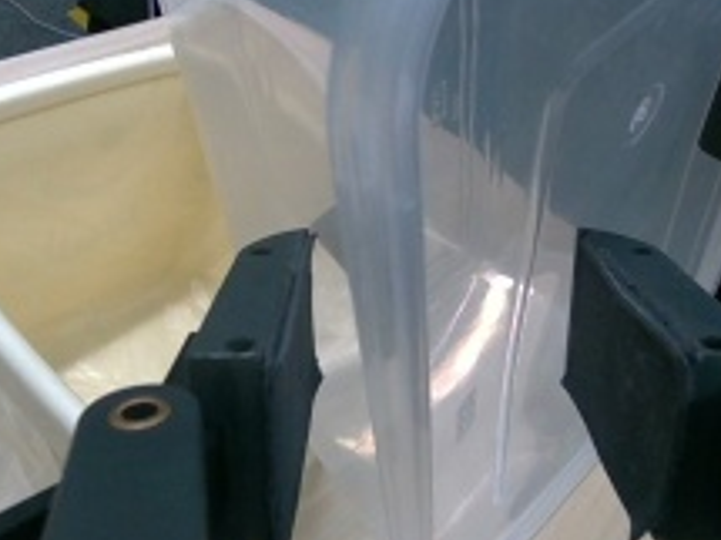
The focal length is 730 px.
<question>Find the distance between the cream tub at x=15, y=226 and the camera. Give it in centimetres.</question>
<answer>About 30.8 centimetres.</answer>
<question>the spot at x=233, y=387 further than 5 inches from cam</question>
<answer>No.</answer>
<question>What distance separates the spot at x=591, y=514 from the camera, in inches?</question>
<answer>About 15.6 inches.</answer>
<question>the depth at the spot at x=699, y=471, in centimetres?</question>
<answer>About 7.1 centimetres.</answer>
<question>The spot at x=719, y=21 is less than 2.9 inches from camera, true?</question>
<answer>No.</answer>
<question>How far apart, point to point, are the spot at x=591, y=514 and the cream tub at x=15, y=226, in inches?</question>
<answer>About 12.7 inches.</answer>
